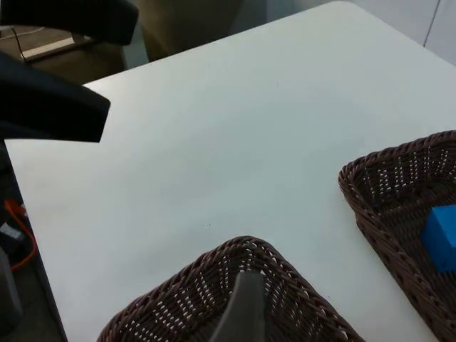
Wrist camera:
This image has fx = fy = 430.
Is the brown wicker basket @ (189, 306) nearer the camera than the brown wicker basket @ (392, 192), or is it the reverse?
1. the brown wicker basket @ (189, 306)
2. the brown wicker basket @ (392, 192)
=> 1
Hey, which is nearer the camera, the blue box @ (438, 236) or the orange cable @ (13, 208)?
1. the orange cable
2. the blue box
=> 2
